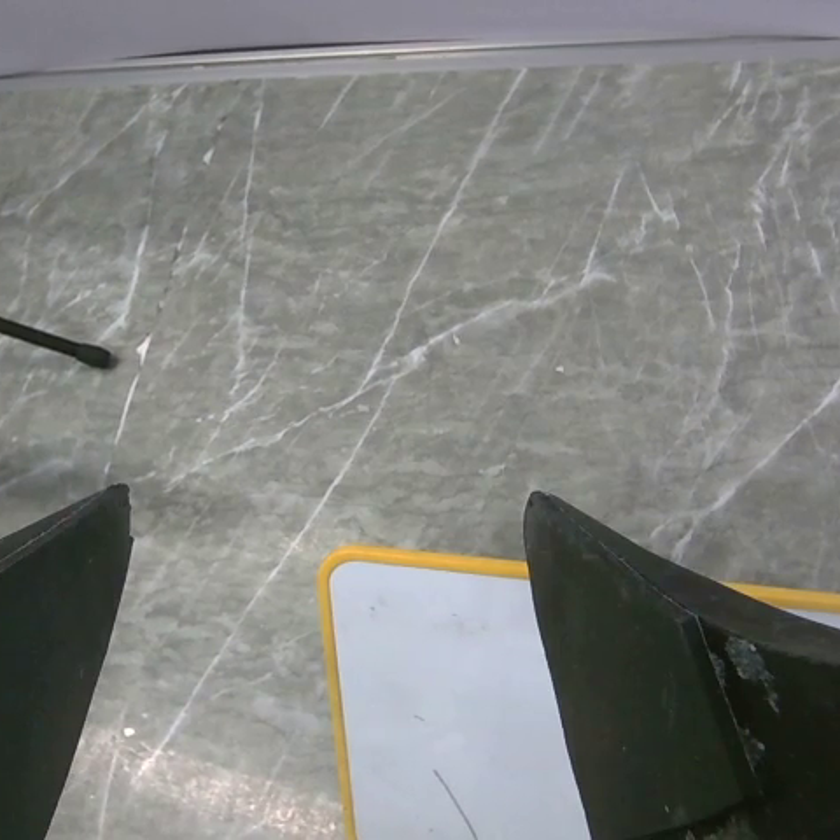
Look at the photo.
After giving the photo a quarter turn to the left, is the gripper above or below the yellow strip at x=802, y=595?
Below.

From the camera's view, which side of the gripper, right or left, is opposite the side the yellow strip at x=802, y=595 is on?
Left.

